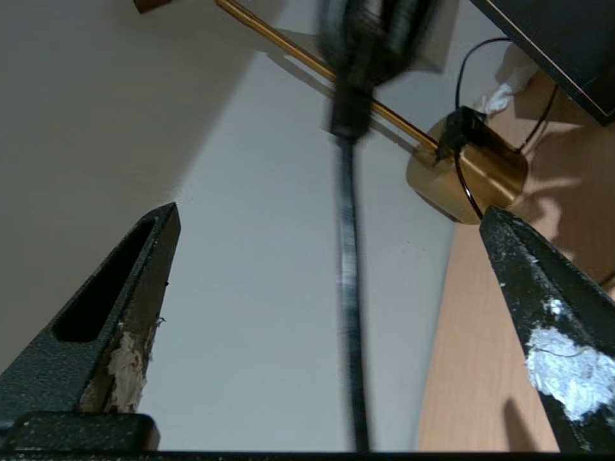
Give me the direct distance from the spot at pixel (314, 109) to the spot at pixel (70, 272). Give it in inches. -> 15.0 inches
Straight-line distance, the spot at pixel (214, 41) to the spot at pixel (295, 100)? Give it in inches. -> 5.1 inches
From the camera's point of view, which is nearer: the spot at pixel (279, 302) or the spot at pixel (314, 109)? -> the spot at pixel (279, 302)
Who's closer to the camera, the spot at pixel (70, 272) or the spot at pixel (295, 100)? -> the spot at pixel (70, 272)
camera to the spot at pixel (471, 159) distance pls
Give it in inches. -> 21.9 inches
what is distance of the spot at pixel (272, 285) to the camera
Give it in inches. -> 19.1 inches
Is the spot at pixel (214, 41) less than 10 inches out from the lens? -> nope
